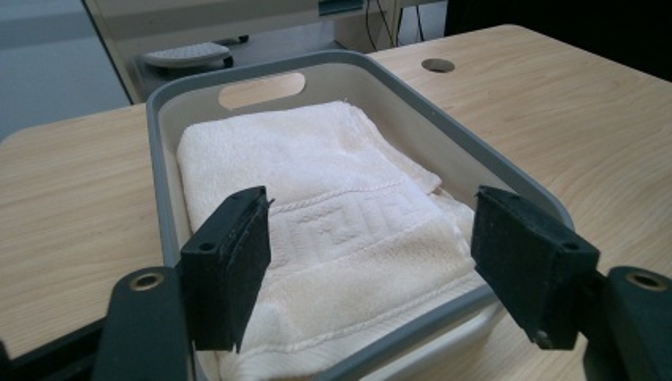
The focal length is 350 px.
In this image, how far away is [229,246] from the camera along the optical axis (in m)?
0.07

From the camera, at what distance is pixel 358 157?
0.27 meters

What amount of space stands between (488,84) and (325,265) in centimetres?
39.2

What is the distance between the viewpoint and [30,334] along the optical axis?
223 millimetres

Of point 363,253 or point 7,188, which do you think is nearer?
point 363,253

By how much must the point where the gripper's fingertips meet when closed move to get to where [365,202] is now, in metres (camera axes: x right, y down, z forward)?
(0.010, 0.000, 0.114)

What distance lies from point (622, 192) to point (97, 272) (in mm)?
452

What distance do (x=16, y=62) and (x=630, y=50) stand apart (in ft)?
5.82

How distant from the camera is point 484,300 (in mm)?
146

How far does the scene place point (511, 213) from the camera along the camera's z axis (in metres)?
0.09

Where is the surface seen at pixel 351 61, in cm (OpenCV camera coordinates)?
(1.4, -12.4, 32.9)

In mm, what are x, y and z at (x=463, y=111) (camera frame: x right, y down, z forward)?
(155, -96, 418)

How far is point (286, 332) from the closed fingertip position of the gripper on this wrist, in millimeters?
90

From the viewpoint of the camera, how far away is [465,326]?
0.565 ft

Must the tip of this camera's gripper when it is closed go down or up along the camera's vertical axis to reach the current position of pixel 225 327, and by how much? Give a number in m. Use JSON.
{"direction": "down", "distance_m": 0.021}

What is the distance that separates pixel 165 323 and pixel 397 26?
174.9cm

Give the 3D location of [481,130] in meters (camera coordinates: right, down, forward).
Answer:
(0.164, -0.068, 0.388)

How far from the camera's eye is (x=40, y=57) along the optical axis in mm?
1044

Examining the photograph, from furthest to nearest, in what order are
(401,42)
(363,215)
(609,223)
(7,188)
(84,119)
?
(401,42) > (84,119) > (7,188) > (609,223) > (363,215)

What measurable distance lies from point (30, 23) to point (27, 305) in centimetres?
117.0

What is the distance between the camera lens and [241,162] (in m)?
0.24

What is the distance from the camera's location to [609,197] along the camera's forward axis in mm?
311

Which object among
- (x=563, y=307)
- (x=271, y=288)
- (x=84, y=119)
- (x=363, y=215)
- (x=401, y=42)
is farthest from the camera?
(x=401, y=42)

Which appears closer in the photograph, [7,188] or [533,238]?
[533,238]

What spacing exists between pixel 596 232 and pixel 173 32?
137.6cm

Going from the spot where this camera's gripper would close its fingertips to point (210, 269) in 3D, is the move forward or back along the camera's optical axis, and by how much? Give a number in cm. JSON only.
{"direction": "back", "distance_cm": 4.5}

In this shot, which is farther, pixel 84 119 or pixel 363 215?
pixel 84 119
